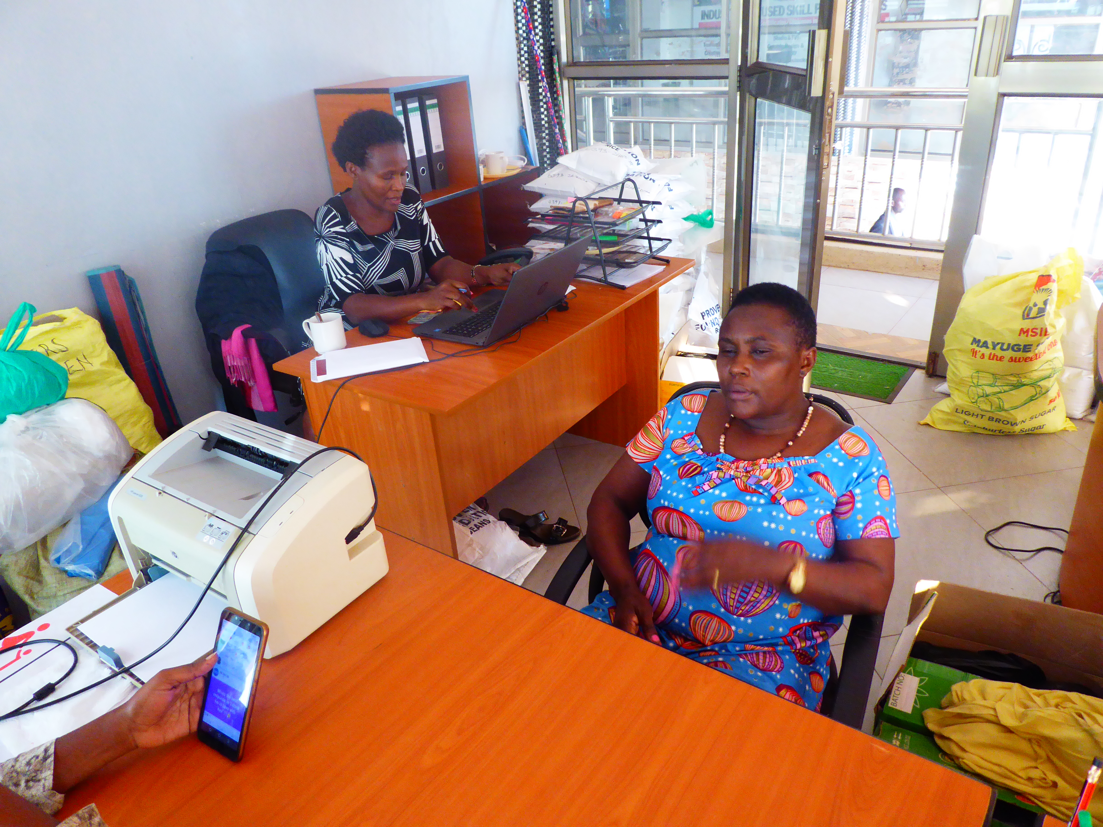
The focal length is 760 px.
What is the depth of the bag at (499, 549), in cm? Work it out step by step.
Edge pixels: (453, 519), (532, 569)
Real size ~ 28.5 cm
Size in pixels = sqrt((532 - 453)**2 + (569 - 519)**2) = 93 px
Distance = focal length * real size / size in pixels = 760 * 28.5 / 93 = 232.9 cm
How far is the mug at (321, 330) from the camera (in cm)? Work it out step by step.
Edge pixels: (303, 331), (345, 331)
Real size ~ 11.6 cm
Size in pixels = 345 - 303 = 42 px
Distance = focal length * real size / size in pixels = 760 * 11.6 / 42 = 209.9 cm
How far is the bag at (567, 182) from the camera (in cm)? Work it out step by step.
Edge pixels: (530, 181), (599, 188)
Real size ~ 28.4 cm
Size in pixels = sqrt((599 - 530)**2 + (188 - 181)**2) = 69 px
Distance = focal length * real size / size in pixels = 760 * 28.4 / 69 = 312.8 cm
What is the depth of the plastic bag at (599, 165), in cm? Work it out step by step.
Edge pixels: (557, 159), (652, 166)
Real size ~ 37.6 cm
Size in pixels = sqrt((652 - 557)**2 + (166 - 159)**2) = 95 px
Distance = focal length * real size / size in pixels = 760 * 37.6 / 95 = 300.8 cm
